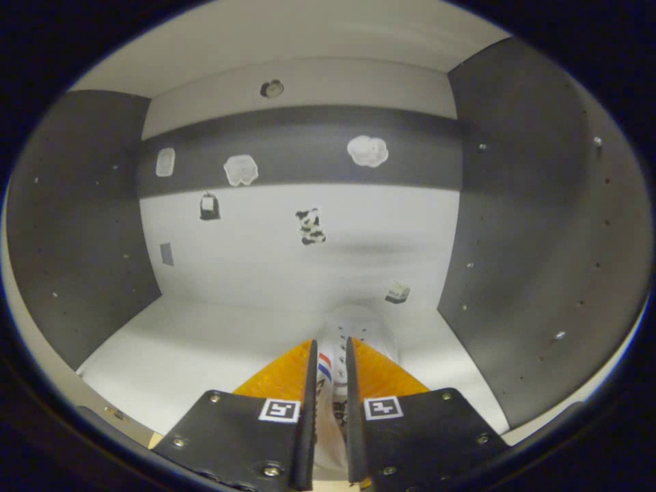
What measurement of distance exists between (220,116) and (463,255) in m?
0.394

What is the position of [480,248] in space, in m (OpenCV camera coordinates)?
(0.185, 0.002, 0.220)

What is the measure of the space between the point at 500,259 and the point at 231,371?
1.067ft

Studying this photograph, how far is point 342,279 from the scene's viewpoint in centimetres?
30.1

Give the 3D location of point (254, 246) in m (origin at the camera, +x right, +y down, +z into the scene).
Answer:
(-0.099, 0.000, 0.285)

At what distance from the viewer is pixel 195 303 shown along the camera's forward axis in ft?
1.014

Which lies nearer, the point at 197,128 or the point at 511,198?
the point at 511,198

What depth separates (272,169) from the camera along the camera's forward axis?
0.253 meters

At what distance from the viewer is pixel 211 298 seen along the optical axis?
0.312 meters

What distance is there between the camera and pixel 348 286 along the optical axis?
305mm

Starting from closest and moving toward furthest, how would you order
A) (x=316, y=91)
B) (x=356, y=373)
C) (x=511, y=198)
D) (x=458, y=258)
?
(x=356, y=373) < (x=511, y=198) < (x=316, y=91) < (x=458, y=258)

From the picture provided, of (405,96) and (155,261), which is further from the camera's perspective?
(155,261)

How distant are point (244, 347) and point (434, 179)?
0.350 m

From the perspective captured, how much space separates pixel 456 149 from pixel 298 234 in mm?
258

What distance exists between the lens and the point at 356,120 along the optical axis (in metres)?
0.233

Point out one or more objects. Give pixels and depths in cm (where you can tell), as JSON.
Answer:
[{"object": "white shelf", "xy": [197, 335], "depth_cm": 23.8}, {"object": "pale back wall", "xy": [301, 266], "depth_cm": 29.5}, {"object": "white shoe", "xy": [359, 326]}]

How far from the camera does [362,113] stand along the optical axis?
0.229 m

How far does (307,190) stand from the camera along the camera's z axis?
0.263 m
